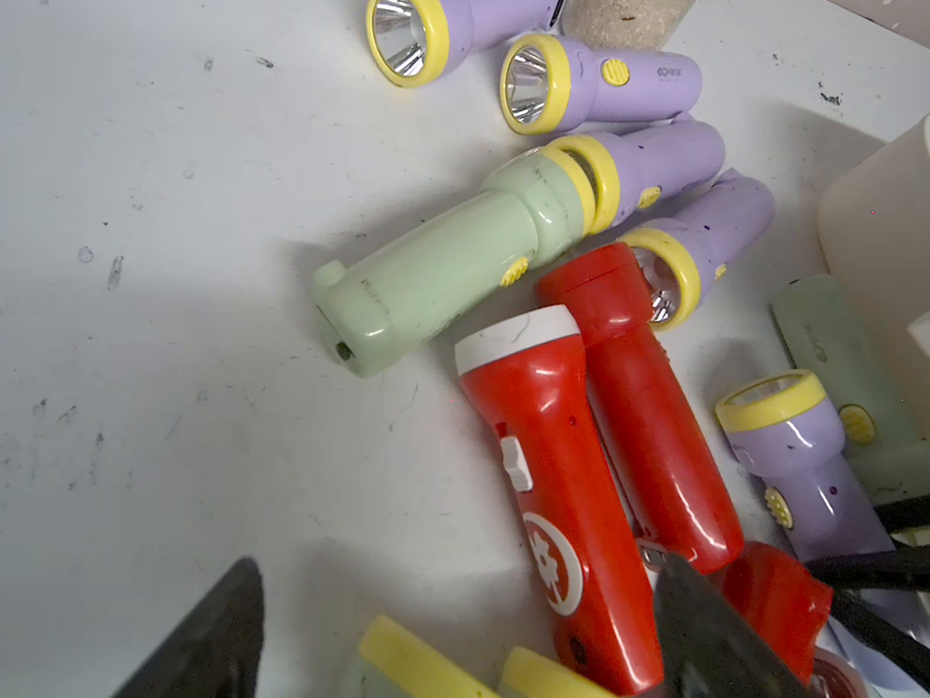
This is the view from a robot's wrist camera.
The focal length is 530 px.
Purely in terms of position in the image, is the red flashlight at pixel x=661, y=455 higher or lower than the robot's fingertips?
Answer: Higher.
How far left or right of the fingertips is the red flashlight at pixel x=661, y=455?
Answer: 78 millimeters to the right.
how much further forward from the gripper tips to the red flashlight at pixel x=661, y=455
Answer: 89 millimeters.
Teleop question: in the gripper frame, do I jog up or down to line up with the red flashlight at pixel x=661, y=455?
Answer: Down.
